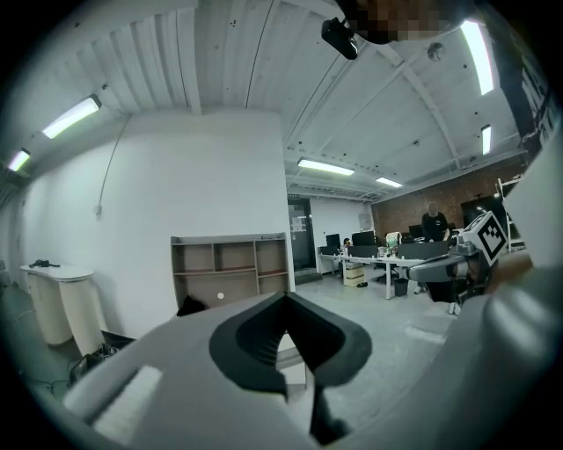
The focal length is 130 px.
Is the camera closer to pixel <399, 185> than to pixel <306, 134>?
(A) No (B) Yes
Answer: (A)
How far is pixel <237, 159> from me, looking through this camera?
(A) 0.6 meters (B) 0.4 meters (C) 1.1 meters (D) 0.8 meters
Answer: (C)
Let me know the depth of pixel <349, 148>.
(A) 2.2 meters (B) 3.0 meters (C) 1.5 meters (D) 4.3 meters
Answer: (A)
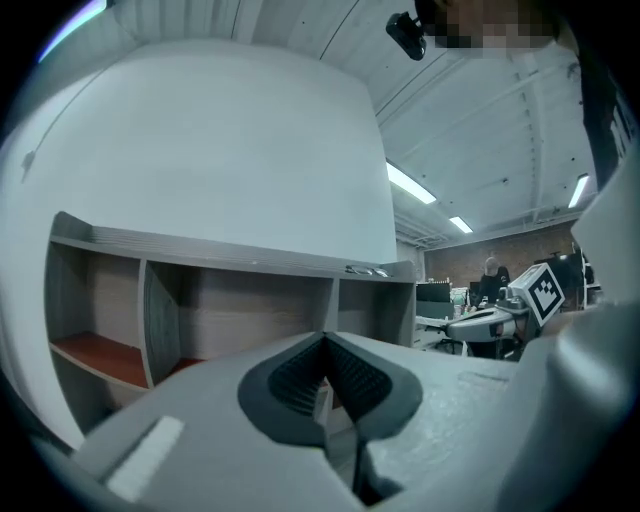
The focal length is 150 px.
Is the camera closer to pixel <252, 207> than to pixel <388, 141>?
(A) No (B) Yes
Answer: (B)
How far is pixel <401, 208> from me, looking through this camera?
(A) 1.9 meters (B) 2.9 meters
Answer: (B)
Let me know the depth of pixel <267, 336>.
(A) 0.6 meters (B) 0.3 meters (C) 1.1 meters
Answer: (B)
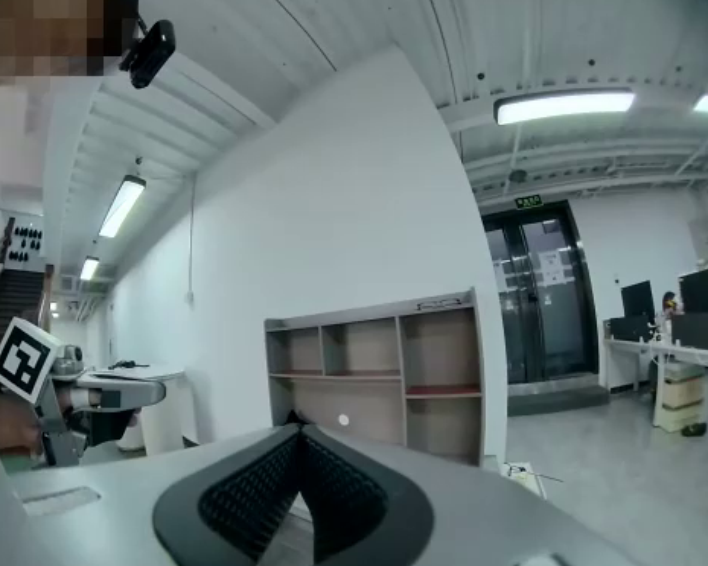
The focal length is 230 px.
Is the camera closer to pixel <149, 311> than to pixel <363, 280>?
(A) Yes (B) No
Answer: (B)
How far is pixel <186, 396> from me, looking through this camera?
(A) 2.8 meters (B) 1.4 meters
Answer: (B)
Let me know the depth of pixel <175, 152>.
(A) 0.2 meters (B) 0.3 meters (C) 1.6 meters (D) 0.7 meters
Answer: (C)
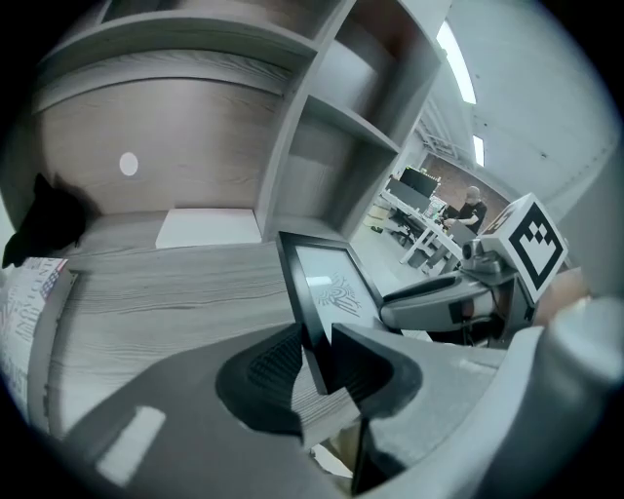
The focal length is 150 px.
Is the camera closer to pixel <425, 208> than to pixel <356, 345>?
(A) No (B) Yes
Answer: (A)
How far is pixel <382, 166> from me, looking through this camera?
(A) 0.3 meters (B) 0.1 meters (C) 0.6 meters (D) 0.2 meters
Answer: (A)
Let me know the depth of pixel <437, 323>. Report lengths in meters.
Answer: 0.1 meters
